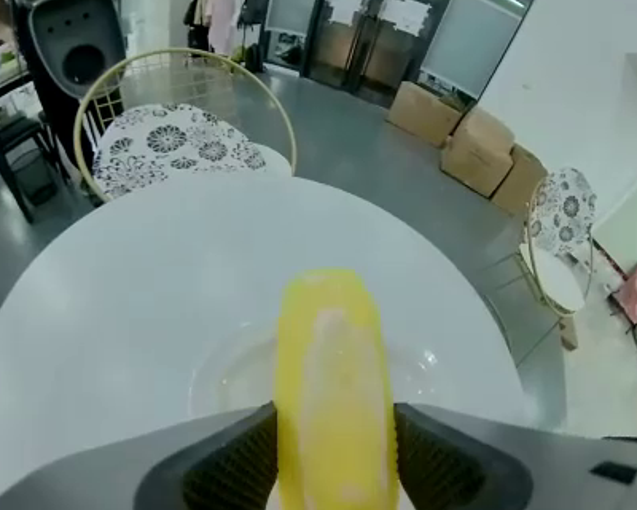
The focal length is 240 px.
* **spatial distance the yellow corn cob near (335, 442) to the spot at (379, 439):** 18 mm
